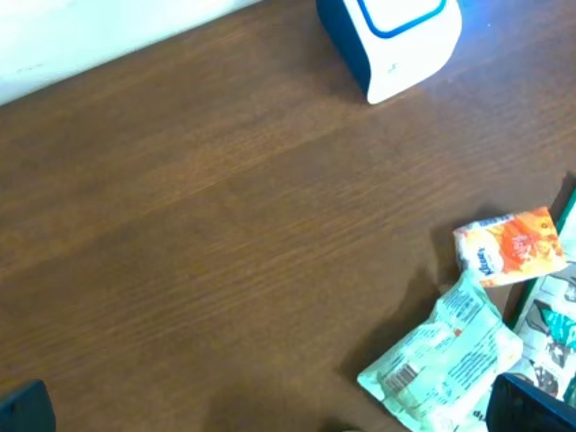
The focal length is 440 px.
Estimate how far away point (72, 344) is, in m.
0.366
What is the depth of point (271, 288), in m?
0.378
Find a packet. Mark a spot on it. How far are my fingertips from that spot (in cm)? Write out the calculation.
Where the fingertips would meet: at (269, 404), depth ≈ 9.5 cm
Packet: at (430, 376), depth ≈ 34.0 cm
Ahead = object depth − fingertip depth = 34.0 − 9.5 = 24.5 cm
Right of the fingertips ≈ 12.2 cm
Down from the fingertips ≈ 6.6 cm
Total distance = √(ahead² + right² + down²) = √(24.5² + 12.2² + 6.6²) = 28.2 cm
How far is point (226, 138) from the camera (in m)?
0.402
